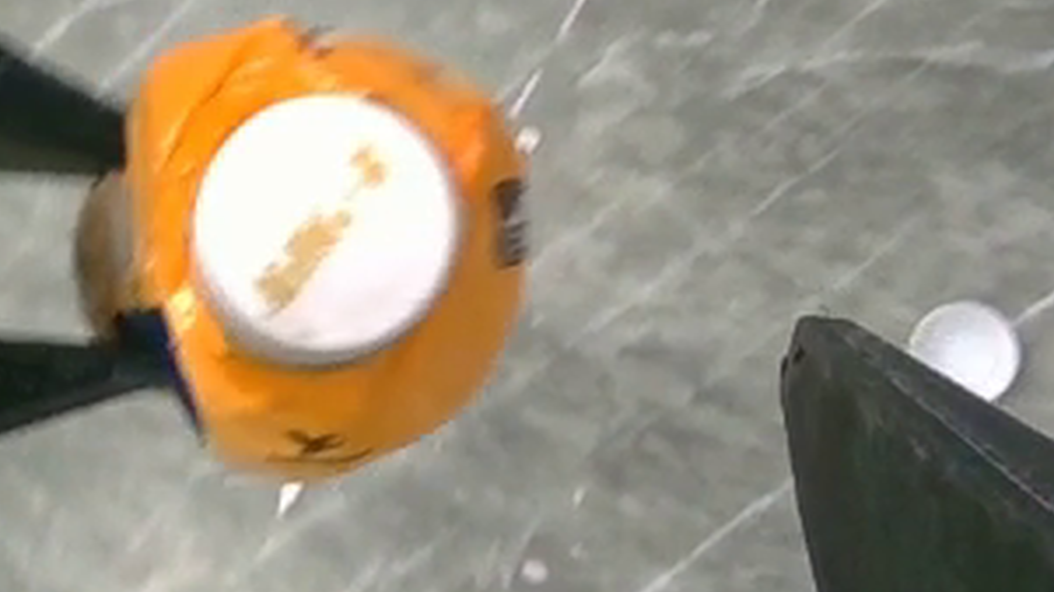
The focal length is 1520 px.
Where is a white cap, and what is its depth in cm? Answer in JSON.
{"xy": [327, 187], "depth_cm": 17.1}
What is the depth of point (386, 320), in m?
0.171
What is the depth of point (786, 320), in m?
0.486
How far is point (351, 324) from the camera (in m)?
0.170
